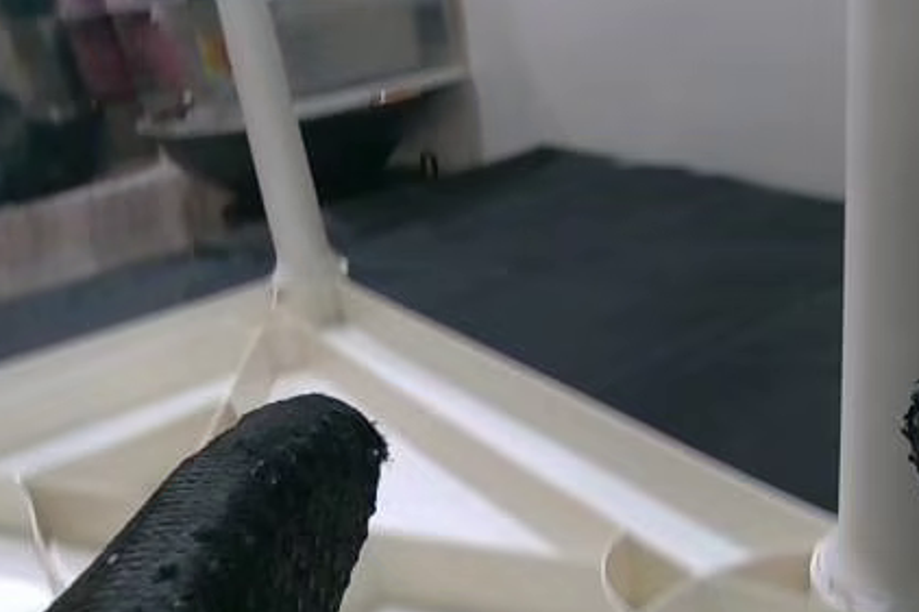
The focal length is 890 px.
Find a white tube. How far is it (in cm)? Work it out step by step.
Position in the image: (308, 268)
Edge pixels: (234, 76), (285, 65)
Size in the image = √((285 − 234)² + (76 − 65)²) = 52 px
True size ≈ 3.3 cm
Distance from the camera = focal length × true size / size in the image = 890 × 3.3 / 52 = 56.5 cm
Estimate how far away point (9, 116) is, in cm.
113.2
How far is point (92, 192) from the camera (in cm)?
119.5
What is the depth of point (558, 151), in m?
1.072
